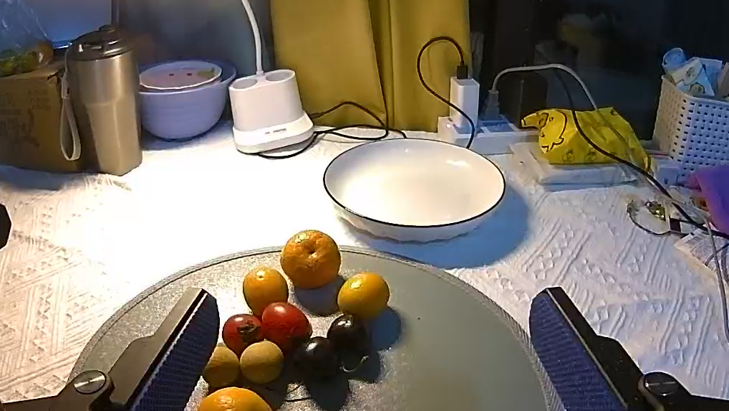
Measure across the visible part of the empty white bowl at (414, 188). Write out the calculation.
True size ≈ 17.4 cm
Edge pixels: (323, 183), (504, 196)
Size in the image = √((504 − 323)² + (196 − 183)²) = 181 px
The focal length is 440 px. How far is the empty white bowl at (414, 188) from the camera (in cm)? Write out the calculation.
Depth = focal length × true size ÷ size in the image = 440 × 17.4 ÷ 181 = 42.3 cm
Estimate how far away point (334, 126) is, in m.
0.626
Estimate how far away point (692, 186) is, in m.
0.401
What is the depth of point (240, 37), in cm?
54.9
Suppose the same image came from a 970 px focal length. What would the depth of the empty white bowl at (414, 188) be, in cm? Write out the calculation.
Depth = focal length × true size ÷ size in the image = 970 × 17.4 ÷ 181 = 93.2 cm
